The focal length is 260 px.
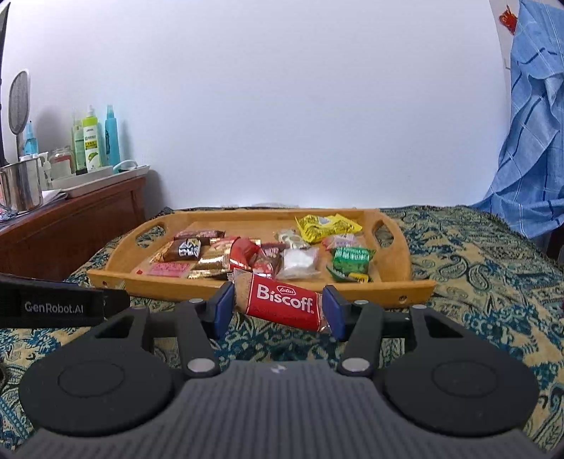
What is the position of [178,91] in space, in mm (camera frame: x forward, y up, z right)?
(596, 364, -275)

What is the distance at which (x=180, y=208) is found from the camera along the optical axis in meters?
0.708

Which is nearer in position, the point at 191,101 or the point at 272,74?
the point at 272,74

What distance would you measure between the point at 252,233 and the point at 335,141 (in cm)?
33.6

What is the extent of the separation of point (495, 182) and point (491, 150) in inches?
3.45

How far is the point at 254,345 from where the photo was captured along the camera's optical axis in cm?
19.5

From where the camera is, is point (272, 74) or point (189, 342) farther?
point (272, 74)

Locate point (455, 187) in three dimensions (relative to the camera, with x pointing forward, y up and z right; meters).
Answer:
(0.592, 0.110, 0.464)

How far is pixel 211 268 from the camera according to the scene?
25.0 centimetres

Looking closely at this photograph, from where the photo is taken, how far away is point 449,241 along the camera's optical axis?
34.6cm

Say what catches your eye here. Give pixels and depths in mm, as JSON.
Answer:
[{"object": "tray", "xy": [158, 287], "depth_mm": 242}, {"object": "cloth", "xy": [477, 268], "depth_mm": 263}, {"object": "red Biscoff packet", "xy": [282, 304], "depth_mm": 133}]

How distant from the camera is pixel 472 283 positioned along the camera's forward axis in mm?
235

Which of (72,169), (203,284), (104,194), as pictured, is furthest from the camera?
(72,169)

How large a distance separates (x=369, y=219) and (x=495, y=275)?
210 mm

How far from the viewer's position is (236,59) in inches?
21.79

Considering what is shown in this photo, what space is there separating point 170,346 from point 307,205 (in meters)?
0.529

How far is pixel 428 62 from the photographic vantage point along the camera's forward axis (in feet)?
1.614

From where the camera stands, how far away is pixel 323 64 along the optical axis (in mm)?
537
